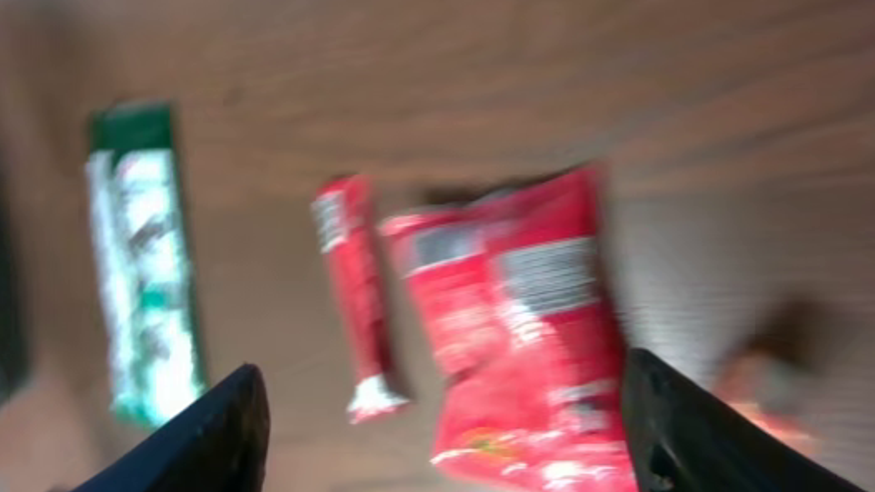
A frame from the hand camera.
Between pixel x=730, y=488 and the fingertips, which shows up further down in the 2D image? Pixel x=730, y=488.
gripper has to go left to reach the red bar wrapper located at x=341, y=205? Yes.
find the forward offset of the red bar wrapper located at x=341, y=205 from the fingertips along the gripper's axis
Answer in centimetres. ~23.4 cm.
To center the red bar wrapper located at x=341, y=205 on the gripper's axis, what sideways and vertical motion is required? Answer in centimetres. 5.7 cm left and 6.9 cm down.
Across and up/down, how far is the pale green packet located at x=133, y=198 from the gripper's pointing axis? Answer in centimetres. 25.6 cm left and 11.4 cm down.
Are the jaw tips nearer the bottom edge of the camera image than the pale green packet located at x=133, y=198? Yes.
